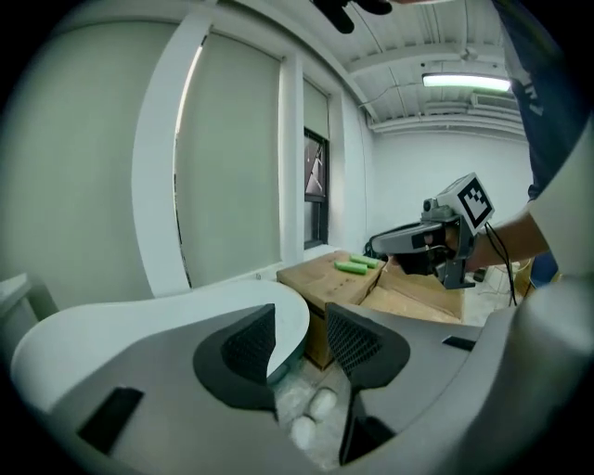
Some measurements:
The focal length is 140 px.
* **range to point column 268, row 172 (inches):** 41.4
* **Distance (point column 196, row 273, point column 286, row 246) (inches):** 28.7
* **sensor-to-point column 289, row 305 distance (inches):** 26.8
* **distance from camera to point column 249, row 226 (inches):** 40.2
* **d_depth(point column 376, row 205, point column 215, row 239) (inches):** 71.5
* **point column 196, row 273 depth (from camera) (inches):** 31.1
